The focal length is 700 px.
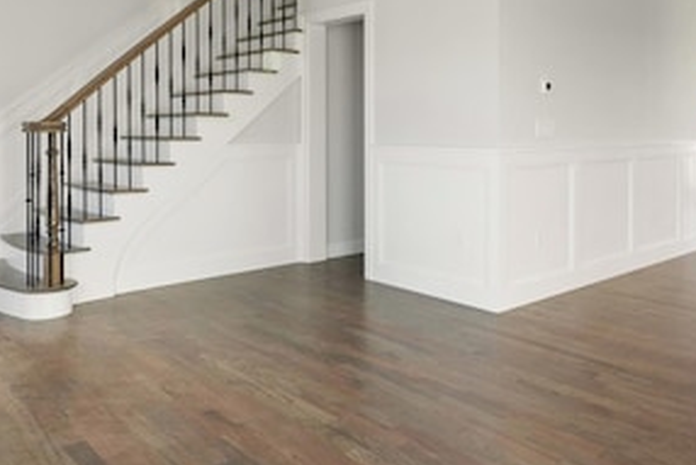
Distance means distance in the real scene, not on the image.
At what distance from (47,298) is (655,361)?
361cm

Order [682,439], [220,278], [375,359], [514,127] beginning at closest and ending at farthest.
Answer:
[682,439] → [375,359] → [514,127] → [220,278]

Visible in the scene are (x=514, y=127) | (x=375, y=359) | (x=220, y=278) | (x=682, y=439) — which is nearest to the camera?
(x=682, y=439)

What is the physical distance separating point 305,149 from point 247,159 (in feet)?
1.75

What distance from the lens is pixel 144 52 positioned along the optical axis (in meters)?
5.80

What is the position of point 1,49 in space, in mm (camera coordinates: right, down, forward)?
(-2662, -1444, 5600)

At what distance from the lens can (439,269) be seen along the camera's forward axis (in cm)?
498

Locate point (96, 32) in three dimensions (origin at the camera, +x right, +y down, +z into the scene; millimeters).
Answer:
(-2114, -1718, 6028)

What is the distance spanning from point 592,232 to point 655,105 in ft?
4.74

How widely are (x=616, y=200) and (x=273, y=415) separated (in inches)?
140

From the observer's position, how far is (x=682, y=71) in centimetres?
608

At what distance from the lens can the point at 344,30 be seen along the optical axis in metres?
6.39

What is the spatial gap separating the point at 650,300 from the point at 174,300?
326cm

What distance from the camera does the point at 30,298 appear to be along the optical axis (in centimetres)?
467

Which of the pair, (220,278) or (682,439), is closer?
(682,439)

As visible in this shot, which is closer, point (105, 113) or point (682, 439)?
point (682, 439)

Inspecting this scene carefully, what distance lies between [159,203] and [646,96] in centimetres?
403

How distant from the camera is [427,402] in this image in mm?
3170

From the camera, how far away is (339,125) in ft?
21.1

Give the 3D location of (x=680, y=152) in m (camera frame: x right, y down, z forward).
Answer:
(3.06, -0.74, 6.14)

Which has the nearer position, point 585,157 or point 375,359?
point 375,359

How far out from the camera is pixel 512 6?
4.36m

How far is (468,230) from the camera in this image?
15.5 feet
